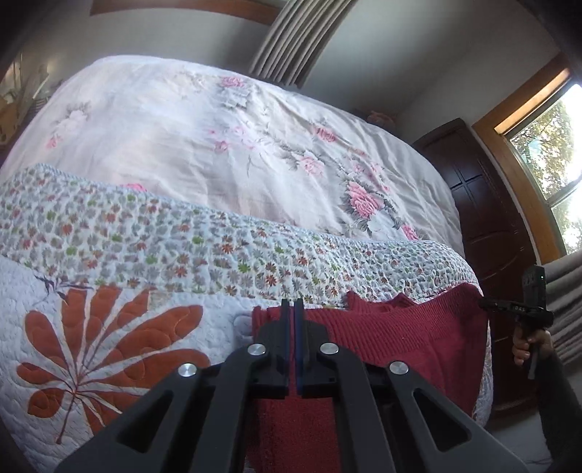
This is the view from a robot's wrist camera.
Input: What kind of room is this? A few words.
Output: A bedroom
Input: How much further from the lens than point (397, 214) is point (284, 72)?
Output: 15.8 inches
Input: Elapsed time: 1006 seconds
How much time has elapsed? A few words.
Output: 1006 seconds
Input: Measure the straight-line distance from point (367, 165) to the sweater @ (393, 338).
Output: 27.4 inches
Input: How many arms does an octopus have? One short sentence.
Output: An octopus has eight arms.
Input: Please identify which of the quilt @ (109, 328) and point (421, 104) is nearest the camera.
Output: the quilt @ (109, 328)
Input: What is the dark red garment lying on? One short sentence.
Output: The dark red garment is lying on the bed.
Input: How far are point (182, 324) and point (397, 214) from each other?
Output: 29.0 inches
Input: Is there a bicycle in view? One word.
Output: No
